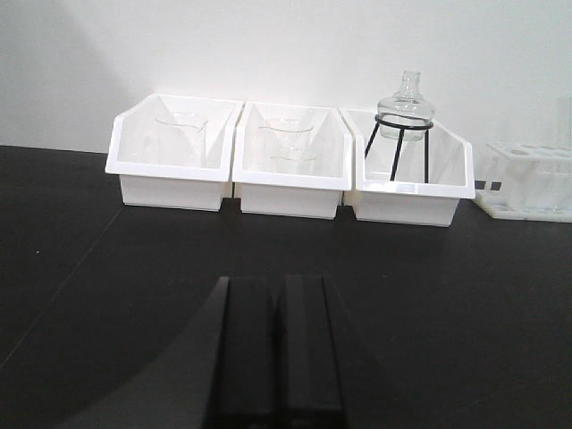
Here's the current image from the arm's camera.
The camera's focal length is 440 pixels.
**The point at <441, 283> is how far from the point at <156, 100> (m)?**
It comes to 0.502 m.

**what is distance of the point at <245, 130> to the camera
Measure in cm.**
Its depth is about 58.5 cm.

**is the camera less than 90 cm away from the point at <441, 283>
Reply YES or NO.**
YES

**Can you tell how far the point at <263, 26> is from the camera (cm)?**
Estimated at 69.8 cm.

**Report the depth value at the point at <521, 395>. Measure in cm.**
About 33.8 cm from the camera.

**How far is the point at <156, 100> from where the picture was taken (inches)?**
28.1 in, roughly.

